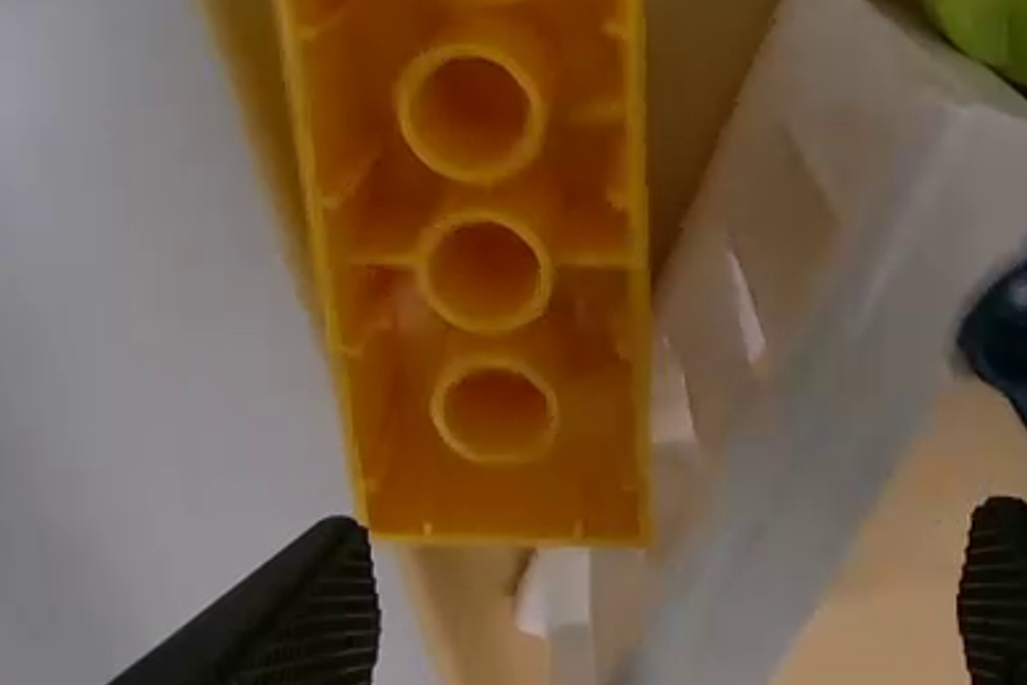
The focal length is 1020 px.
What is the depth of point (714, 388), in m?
0.106
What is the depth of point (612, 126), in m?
0.101
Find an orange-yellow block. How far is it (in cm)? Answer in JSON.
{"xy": [461, 74], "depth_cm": 10.2}
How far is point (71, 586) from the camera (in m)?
0.151
